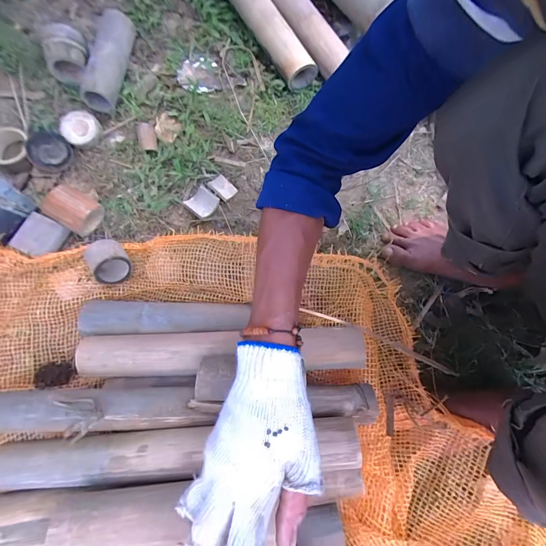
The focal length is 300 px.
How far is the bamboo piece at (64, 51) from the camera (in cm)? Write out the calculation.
Edges: (64, 23), (64, 83)
Real size ≈ 11.5 cm
Size in pixels = 83 - 23 = 60 px
Depth = focal length × real size / size in pixels = 300 × 11.5 / 60 = 57.5 cm
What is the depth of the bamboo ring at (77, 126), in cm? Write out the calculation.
Edges: (59, 128), (101, 128)
Real size ≈ 8.3 cm
Size in pixels = 101 - 59 = 42 px
Depth = focal length × real size / size in pixels = 300 × 8.3 / 42 = 59.3 cm
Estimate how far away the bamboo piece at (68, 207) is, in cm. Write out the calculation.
Edges: (48, 192), (99, 224)
Real size ≈ 10.5 cm
Size in pixels = √((99 - 48)² + (224 - 192)²) = 60 px
Depth = focal length × real size / size in pixels = 300 × 10.5 / 60 = 52.5 cm
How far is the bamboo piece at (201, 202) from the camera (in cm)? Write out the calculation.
Edges: (193, 194), (214, 213)
Real size ≈ 5.1 cm
Size in pixels = √((214 - 193)² + (213 - 194)²) = 28 px
Depth = focal length × real size / size in pixels = 300 × 5.1 / 28 = 54.6 cm
